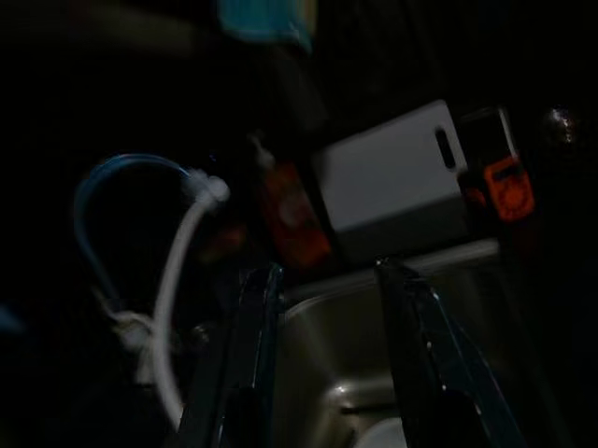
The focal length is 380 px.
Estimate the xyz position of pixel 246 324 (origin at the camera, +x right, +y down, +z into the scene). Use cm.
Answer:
(-1.1, 2.1, 7.6)

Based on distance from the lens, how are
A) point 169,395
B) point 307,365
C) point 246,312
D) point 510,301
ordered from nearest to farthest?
point 246,312
point 169,395
point 510,301
point 307,365

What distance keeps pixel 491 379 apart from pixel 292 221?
2.062 ft

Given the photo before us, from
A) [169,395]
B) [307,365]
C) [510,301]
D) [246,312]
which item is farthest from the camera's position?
[307,365]

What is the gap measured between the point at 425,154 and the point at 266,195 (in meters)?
0.299

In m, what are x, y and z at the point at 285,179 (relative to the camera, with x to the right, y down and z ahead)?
(-0.029, -0.075, 0.687)

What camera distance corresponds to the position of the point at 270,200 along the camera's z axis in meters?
0.691

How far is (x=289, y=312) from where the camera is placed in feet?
2.022

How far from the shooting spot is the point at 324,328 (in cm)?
62.8

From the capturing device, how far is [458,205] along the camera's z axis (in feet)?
2.154

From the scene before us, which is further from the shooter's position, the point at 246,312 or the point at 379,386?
the point at 379,386

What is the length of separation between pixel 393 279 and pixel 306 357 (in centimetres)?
56.0

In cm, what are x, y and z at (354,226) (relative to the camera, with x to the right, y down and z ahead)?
(11.0, 1.1, 78.4)

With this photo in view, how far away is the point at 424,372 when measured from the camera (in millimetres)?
69

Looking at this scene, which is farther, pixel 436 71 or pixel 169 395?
pixel 436 71

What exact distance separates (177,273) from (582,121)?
0.589 metres

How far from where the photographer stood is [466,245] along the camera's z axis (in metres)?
0.555

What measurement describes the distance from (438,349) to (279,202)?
0.625 metres

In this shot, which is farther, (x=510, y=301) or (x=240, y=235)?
(x=240, y=235)

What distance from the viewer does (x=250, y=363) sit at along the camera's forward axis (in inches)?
2.78

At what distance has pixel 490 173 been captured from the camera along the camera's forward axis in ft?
1.787

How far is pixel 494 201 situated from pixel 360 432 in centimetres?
40.8

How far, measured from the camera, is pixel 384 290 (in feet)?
0.300
